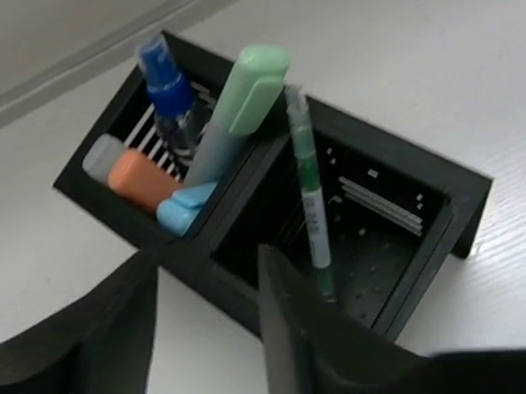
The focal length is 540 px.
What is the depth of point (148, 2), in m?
0.499
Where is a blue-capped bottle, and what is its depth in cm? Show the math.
Location: (179, 112)
Opposite edges: (155, 112), (191, 90)
Span in pixels = sqrt((191 - 155)^2 + (112 - 90)^2) = 42 px
True span ≈ 2.3 cm
Depth = focal length * true span / span in pixels = 540 * 2.3 / 42 = 29.6 cm
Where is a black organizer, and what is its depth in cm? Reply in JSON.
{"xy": [405, 207], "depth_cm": 26.5}
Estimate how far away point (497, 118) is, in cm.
35.3
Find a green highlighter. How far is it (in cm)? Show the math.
Location: (256, 81)
Opposite edges: (214, 107), (257, 126)
Span in pixels = sqrt((257 - 214)^2 + (126 - 107)^2) = 47 px
True span ≈ 2.1 cm
Depth = focal length * true span / span in pixels = 540 * 2.1 / 47 = 24.1 cm
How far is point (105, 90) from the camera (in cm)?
47.3
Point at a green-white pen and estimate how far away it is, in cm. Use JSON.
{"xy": [298, 108], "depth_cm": 23.7}
